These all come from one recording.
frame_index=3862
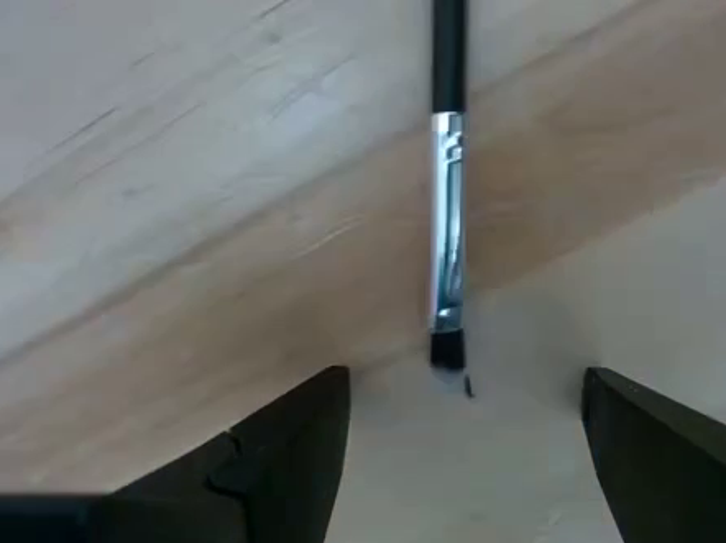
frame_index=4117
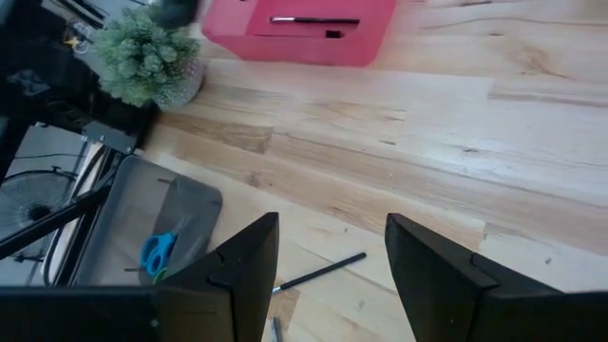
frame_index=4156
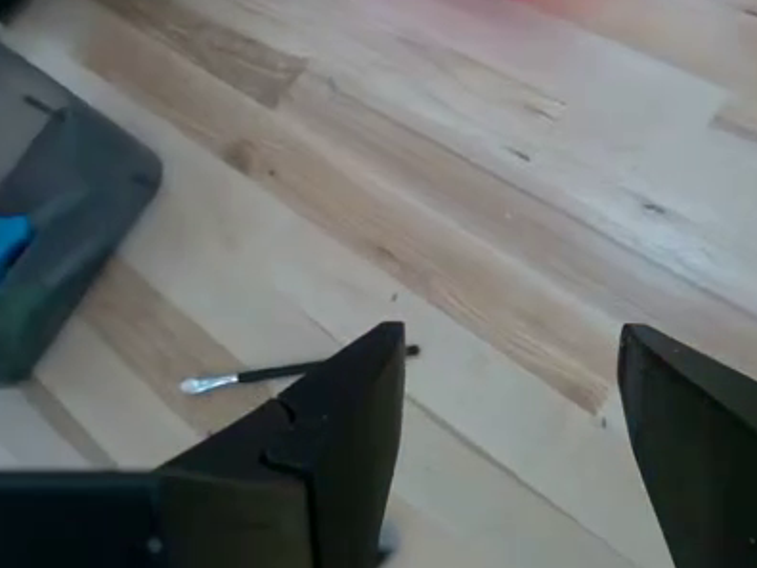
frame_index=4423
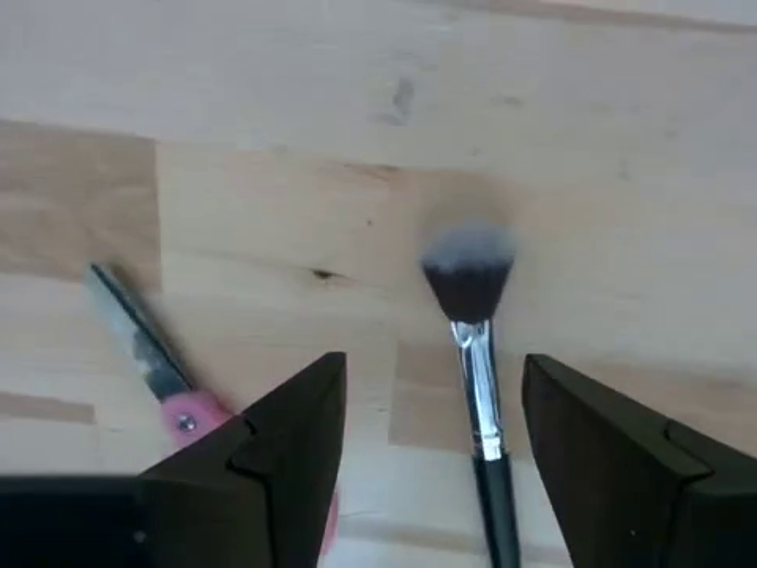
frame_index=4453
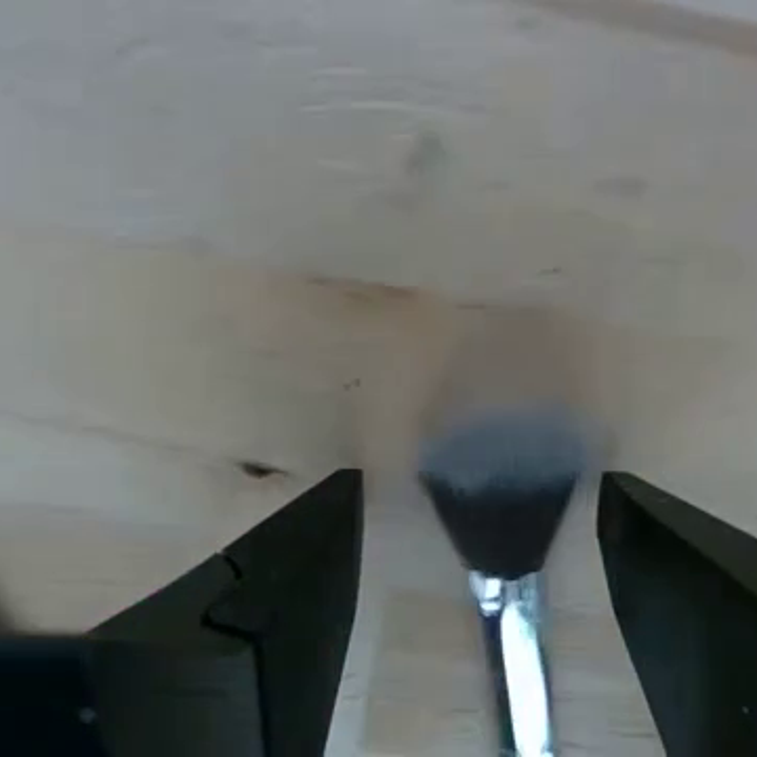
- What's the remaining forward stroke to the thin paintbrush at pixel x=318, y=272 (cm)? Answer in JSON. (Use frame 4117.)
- {"result_cm": 17.8}
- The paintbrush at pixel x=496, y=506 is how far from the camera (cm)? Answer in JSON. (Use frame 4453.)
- {"result_cm": 11.5}
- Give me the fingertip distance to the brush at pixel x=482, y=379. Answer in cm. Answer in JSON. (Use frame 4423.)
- {"result_cm": 5.1}
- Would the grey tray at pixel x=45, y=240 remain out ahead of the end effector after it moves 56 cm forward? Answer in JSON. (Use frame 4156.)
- {"result": false}
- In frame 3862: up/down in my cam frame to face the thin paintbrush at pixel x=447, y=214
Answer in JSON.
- {"result": "up"}
